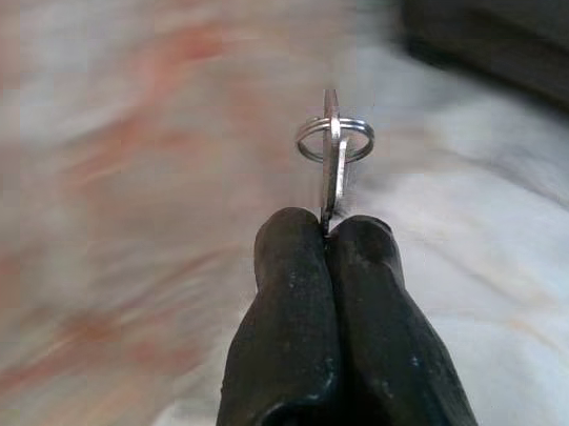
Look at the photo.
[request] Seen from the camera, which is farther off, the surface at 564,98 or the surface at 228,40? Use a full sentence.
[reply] Between the surface at 564,98 and the surface at 228,40, the object deeper in the scene is the surface at 564,98.
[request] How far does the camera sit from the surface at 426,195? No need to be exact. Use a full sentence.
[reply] The z-distance from the camera to the surface at 426,195 is 91 centimeters.
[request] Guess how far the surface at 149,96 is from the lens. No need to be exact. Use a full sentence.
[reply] The picture puts the surface at 149,96 at a depth of 29 centimeters.
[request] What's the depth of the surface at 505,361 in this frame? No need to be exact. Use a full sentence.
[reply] Measured from the camera, the surface at 505,361 is 74 centimeters away.
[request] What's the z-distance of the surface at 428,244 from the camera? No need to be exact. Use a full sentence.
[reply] Measured from the camera, the surface at 428,244 is 86 centimeters away.
